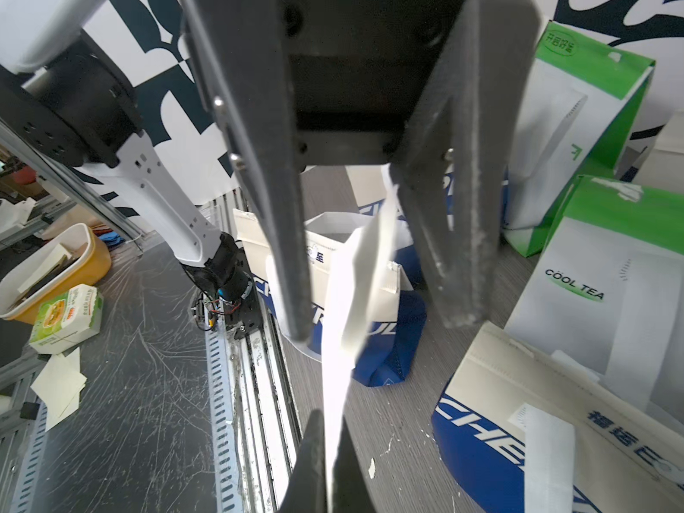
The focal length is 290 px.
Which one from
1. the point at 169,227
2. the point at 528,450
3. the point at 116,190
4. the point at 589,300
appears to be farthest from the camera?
the point at 169,227

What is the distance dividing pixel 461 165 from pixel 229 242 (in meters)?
0.48

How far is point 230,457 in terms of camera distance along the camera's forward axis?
42.9cm

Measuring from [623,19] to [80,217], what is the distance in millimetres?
1323

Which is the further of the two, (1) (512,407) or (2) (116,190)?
(2) (116,190)

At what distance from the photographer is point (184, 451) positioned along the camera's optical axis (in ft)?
1.48

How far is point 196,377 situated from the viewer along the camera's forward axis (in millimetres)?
514

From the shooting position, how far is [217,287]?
500 millimetres

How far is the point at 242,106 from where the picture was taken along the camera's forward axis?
0.07 metres

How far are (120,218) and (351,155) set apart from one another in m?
0.82

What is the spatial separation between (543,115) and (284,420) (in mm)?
520

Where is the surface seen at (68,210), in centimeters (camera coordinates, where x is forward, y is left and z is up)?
(92.3, 89.0, 14.1)

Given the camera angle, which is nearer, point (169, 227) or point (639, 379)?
point (639, 379)

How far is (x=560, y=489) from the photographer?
182 mm

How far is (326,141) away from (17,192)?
142.9 centimetres

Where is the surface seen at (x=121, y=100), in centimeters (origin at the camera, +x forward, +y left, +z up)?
(29.3, 22.5, 14.9)

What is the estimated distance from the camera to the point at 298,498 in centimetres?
6.0

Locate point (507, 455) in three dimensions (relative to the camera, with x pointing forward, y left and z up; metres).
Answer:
(0.223, -0.127, -0.142)

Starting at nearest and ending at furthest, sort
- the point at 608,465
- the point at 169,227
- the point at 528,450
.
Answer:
the point at 608,465
the point at 528,450
the point at 169,227

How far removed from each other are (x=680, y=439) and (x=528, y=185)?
0.30 m

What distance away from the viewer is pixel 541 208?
0.39 m

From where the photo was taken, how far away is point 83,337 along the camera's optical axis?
0.61 m

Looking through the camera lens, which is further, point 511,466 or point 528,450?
point 511,466
